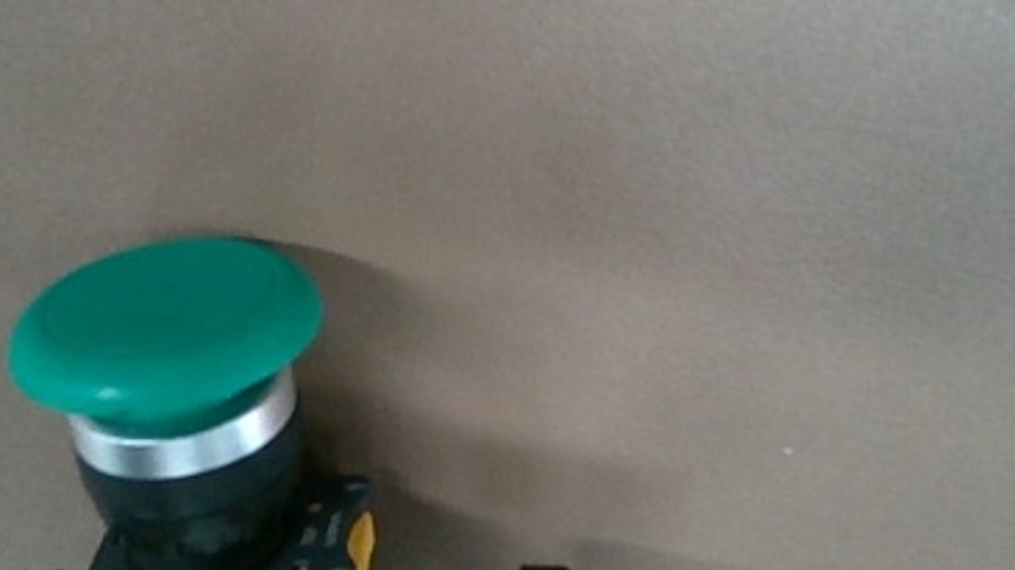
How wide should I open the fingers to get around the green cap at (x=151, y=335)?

roughly 0.037 m

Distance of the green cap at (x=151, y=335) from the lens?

Its depth is about 0.132 m.

